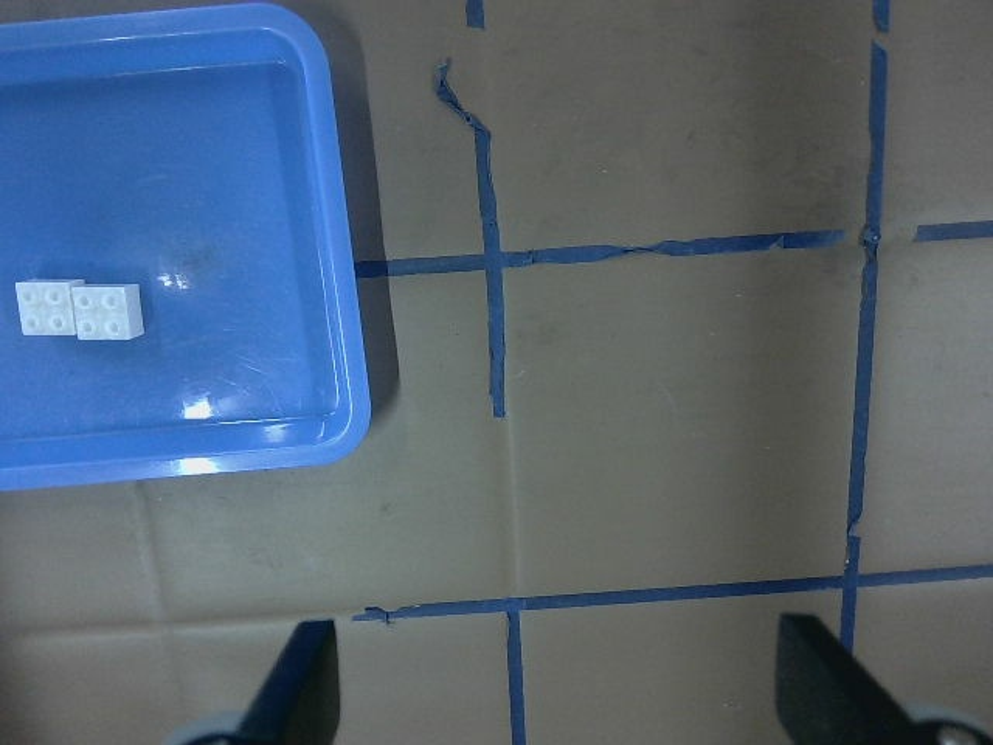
gripper lateral delta to the block located at (x=109, y=309) ... left: 24.8 cm
Gripper-view vertical move to the block located at (x=109, y=309) ... up
